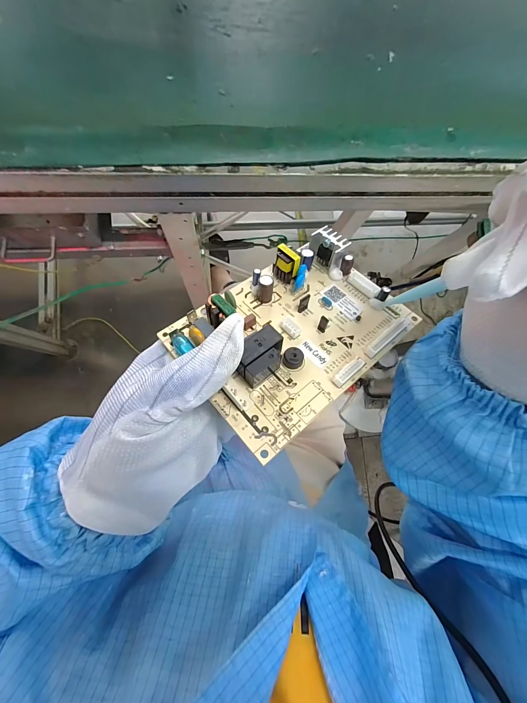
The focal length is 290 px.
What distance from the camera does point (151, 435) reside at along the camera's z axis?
0.144m

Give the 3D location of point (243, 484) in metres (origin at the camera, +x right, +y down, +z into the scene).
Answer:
(-0.023, 0.159, 0.348)

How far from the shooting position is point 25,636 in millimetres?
158

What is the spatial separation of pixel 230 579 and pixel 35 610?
0.369 ft

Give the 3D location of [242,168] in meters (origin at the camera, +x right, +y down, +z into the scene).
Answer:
(-0.021, -0.178, 0.283)

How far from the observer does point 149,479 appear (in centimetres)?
15.7

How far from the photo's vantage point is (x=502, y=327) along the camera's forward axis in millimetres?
121

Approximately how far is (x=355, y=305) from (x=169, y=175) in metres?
0.220

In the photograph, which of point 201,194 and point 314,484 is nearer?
point 201,194

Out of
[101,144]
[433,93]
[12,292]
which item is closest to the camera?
[101,144]

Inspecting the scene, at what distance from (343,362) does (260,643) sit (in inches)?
6.21

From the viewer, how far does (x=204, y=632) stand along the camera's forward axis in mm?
168

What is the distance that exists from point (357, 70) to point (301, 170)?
0.500 ft

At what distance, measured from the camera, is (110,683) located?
0.151 m

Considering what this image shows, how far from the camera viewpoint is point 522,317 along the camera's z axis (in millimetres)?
112

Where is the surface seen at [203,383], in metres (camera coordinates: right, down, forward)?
(-0.029, 0.015, 0.139)

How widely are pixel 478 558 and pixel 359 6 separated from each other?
560 millimetres

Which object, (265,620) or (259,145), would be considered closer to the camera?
(265,620)

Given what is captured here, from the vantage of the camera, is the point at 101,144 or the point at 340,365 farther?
the point at 101,144

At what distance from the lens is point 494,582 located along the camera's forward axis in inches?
8.17

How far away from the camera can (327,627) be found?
0.172 meters

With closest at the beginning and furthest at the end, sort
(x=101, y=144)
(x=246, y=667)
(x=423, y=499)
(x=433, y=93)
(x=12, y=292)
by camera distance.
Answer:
(x=246, y=667) < (x=423, y=499) < (x=101, y=144) < (x=433, y=93) < (x=12, y=292)

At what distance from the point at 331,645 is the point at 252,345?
176mm
